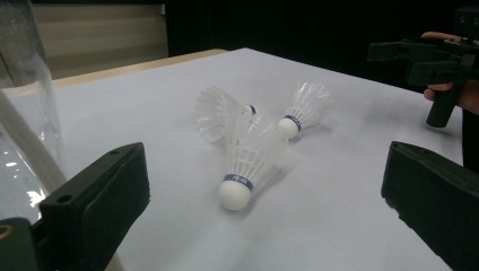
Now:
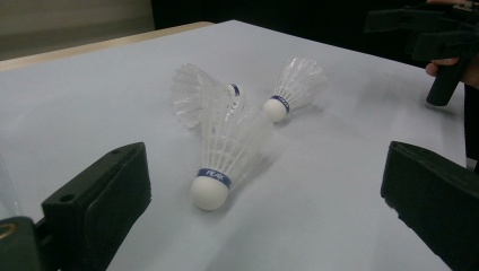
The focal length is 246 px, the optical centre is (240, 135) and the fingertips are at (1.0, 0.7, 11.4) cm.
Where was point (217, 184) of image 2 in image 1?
[241, 187]
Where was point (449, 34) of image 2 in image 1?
[439, 63]
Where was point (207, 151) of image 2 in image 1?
[232, 160]
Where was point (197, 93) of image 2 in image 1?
[218, 112]
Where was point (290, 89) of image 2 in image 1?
[302, 110]
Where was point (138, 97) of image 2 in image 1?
[164, 115]
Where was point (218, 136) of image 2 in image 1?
[242, 147]
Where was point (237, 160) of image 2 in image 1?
[258, 169]
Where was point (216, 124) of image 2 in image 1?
[240, 137]
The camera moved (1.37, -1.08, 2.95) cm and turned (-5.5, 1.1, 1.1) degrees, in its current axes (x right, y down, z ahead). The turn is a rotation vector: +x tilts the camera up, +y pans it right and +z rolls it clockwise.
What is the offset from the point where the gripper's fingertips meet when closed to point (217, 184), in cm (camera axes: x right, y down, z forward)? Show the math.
Same point in image 1: (241, 187)
Lens distortion: small
Corrected for the turn = (241, 187) rotated by (5.5, -1.1, -1.1) degrees = (237, 163)
Disparity in y = 163 - 184 = -21 px
Pixels from centre = 163 - 135 = 28 px
Depth = (focal length * move down - pixels from centre * move ahead) / disparity = (246 * (-1.08) - 28 * 2.95) / (-21) = (-265.68 - 82.6) / (-21) = -348.28 / (-21) = 16.6 cm
Right of the camera = (x - centre x) * depth / focal length = (217 - 240) * 16.6 / 246 = -1.6 cm
Down from the camera = (y - centre y) * depth / focal length = (184 - 135) * 16.6 / 246 = 3.3 cm
Offset = (right, down, depth) - fingertips = (-1.6, 3.3, 16.6) - (1.0, 0.7, 11.4) = (-2.6, 2.6, 5.2) cm
Would the fingertips close on that exact spot? no
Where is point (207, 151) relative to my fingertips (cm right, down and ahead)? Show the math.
Same point in image 1: (232, 160)
Lens distortion: small
Corrected for the turn = (232, 160) rotated by (5.5, -1.1, -1.1) degrees = (228, 137)
Disparity in x = 228 - 207 = 21 px
Pixels from centre = 228 - 240 = -12 px
Depth = (focal length * move right - pixels from centre * move ahead) / disparity = (246 * 1.37 - (-12) * 2.95) / 21 = (337.02 - (-35.4)) / 21 = 372.42 / 21 = 17.7 cm
Right of the camera = (x - centre x) * depth / focal length = (207 - 240) * 17.7 / 246 = -2.4 cm
Down from the camera = (y - centre y) * depth / focal length = (151 - 135) * 17.7 / 246 = 1.2 cm
Offset = (right, down, depth) - fingertips = (-2.4, 1.2, 17.7) - (1.0, 0.7, 11.4) = (-3.4, 0.5, 6.3) cm
Would the fingertips close on that exact spot? no
